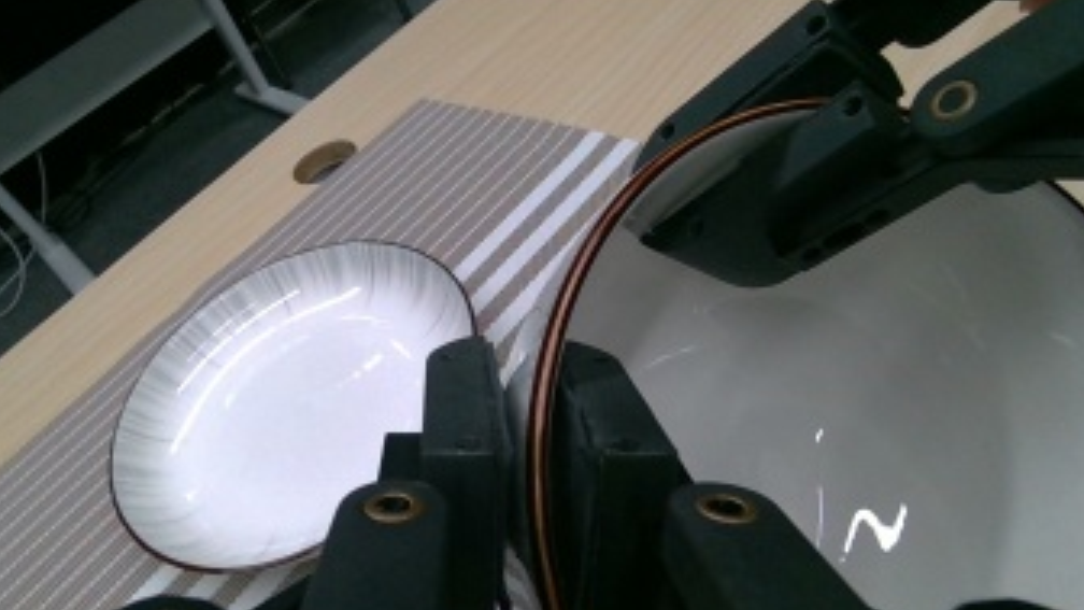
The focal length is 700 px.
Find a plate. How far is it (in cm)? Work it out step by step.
Position in the image: (279, 385)
Edges: (152, 547), (408, 248)
Size in pixels = sqrt((408 - 152)**2 + (547 - 248)**2) = 394 px
Real size ~ 18.0 cm
Depth = focal length * real size / size in pixels = 700 * 18.0 / 394 = 32.0 cm
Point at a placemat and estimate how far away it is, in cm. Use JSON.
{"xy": [479, 185], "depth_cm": 42.2}
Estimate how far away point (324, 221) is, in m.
0.450
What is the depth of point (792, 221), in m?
0.108
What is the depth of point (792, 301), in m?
0.149
